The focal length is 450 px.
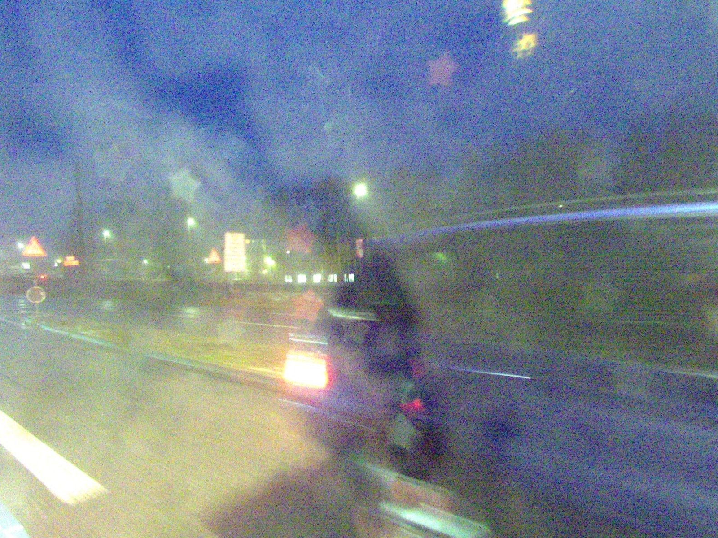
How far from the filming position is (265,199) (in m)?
68.3

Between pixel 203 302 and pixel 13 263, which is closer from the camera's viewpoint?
pixel 13 263

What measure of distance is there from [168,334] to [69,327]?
15.7ft

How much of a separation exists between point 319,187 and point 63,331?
52113 millimetres

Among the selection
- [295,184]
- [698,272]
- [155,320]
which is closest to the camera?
[698,272]

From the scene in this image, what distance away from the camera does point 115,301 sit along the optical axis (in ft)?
89.5

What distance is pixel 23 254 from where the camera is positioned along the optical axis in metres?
16.3

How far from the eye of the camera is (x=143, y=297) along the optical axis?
27511mm

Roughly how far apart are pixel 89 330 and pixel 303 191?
5823 centimetres

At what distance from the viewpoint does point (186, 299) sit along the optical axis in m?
24.1

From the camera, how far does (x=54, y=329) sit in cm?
1219

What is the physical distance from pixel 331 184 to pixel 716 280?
56989 millimetres

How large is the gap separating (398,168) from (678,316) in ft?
4.43

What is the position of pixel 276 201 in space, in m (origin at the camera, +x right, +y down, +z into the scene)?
(-13.07, -10.34, 69.35)

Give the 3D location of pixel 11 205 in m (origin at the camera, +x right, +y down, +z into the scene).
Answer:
(-13.15, -2.33, 16.13)

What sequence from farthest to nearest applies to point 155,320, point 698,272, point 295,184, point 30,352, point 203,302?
point 295,184, point 203,302, point 155,320, point 30,352, point 698,272

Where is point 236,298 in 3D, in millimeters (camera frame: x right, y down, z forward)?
(-6390, 1511, 22869)

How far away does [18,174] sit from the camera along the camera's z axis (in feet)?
52.5

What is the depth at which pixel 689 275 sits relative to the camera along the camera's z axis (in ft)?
5.30

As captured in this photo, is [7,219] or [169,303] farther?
[169,303]

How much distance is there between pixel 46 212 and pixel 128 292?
15.0m

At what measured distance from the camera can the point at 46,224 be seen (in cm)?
1704
